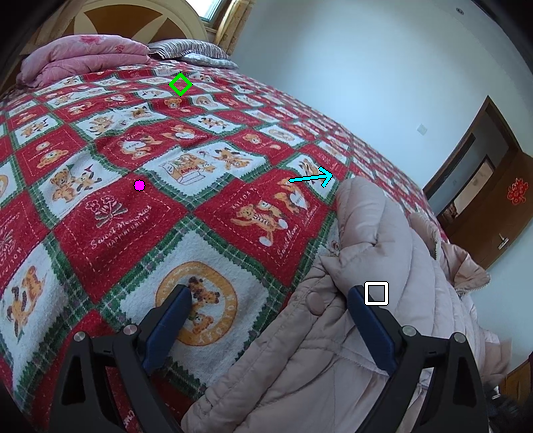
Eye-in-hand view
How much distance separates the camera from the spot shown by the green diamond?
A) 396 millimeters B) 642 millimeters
A
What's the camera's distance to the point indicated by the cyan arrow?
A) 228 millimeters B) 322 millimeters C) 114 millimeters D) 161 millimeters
B
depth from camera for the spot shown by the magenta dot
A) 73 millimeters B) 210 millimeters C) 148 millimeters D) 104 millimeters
C
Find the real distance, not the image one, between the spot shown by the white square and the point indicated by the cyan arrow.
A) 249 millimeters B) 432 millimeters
A
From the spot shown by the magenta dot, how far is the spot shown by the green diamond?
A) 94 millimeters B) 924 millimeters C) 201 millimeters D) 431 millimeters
D
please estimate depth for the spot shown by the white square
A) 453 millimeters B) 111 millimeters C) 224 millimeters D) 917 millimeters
B
